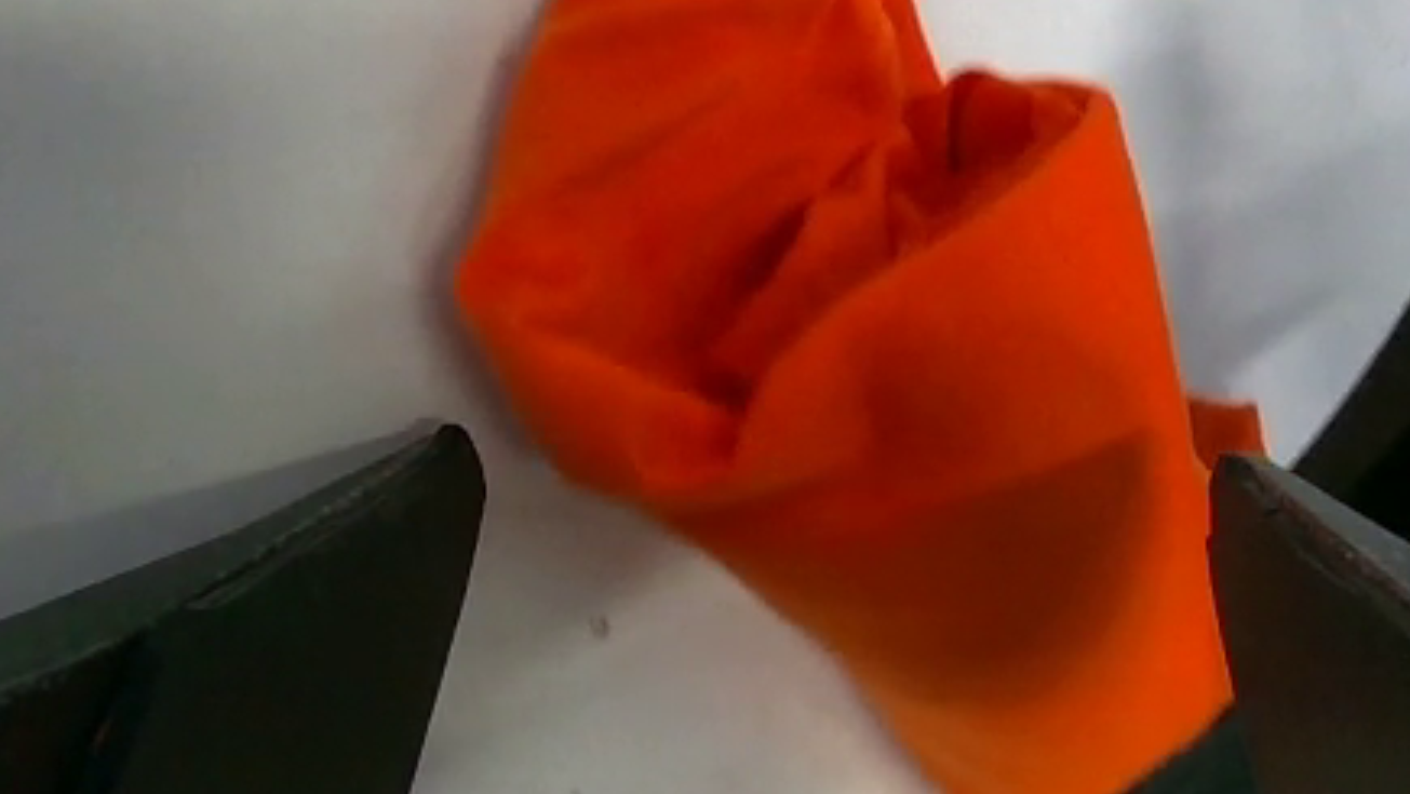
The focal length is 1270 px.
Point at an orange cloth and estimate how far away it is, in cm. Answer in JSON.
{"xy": [811, 296], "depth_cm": 16.0}
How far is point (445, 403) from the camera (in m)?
0.15
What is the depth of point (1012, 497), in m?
0.16
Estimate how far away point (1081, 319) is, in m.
0.16
